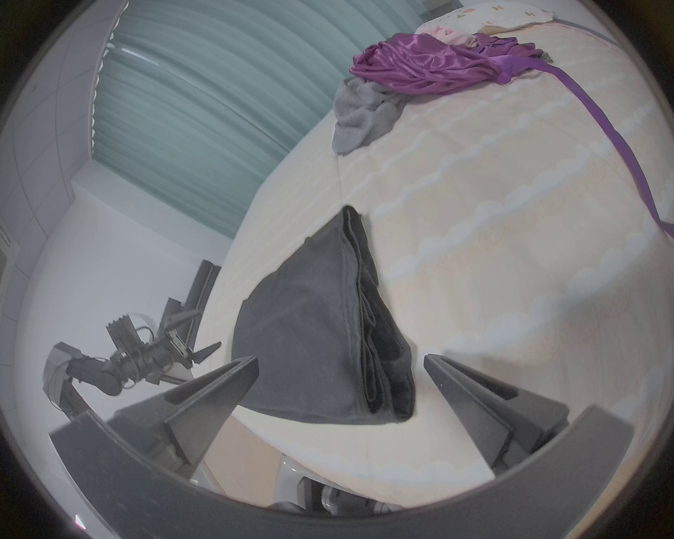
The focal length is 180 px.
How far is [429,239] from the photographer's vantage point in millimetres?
139

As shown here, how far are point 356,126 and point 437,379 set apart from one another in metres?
0.39

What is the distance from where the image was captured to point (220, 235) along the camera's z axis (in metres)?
2.34

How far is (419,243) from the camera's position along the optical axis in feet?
0.47

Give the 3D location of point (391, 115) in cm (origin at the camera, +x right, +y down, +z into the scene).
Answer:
(9.9, -27.6, 25.9)

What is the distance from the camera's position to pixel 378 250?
0.18 m

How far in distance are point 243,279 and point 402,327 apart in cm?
48.8

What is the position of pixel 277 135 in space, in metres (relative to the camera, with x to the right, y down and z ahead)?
(-0.512, -1.170, 1.320)

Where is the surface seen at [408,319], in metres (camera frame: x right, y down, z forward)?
(0.053, 0.036, 0.126)

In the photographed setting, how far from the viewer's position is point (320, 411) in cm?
11.3

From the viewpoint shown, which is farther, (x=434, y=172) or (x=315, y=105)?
(x=315, y=105)

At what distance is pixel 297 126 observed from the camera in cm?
126.4

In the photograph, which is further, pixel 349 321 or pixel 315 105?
pixel 315 105

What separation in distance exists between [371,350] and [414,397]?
4.3 centimetres

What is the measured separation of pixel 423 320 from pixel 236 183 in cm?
222.2

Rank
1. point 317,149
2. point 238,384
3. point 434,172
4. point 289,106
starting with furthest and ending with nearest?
point 289,106, point 317,149, point 434,172, point 238,384

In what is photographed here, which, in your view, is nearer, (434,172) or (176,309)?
(434,172)

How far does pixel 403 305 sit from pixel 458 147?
0.18m

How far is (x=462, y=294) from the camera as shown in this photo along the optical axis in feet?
0.34

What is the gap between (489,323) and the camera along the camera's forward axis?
8.5 cm

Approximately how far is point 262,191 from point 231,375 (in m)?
1.34

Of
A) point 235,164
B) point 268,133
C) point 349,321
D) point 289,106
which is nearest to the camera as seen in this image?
point 349,321

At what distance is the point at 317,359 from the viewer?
0.14 meters
